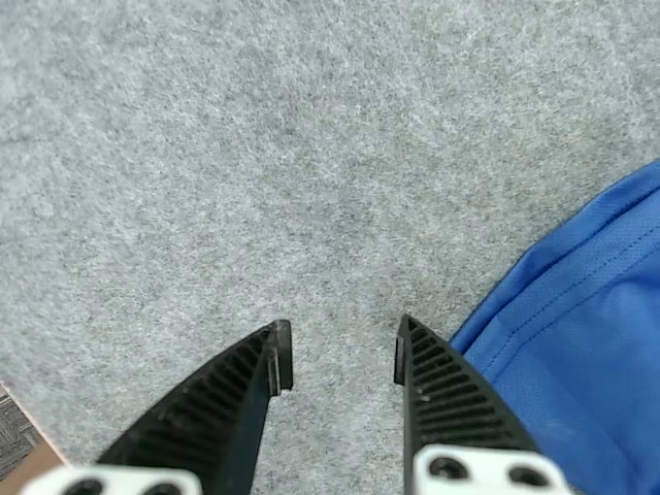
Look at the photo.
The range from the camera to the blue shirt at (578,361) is 0.207 meters.
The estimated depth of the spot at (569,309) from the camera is 0.202 meters.
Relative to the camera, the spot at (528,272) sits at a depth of 0.201 meters.
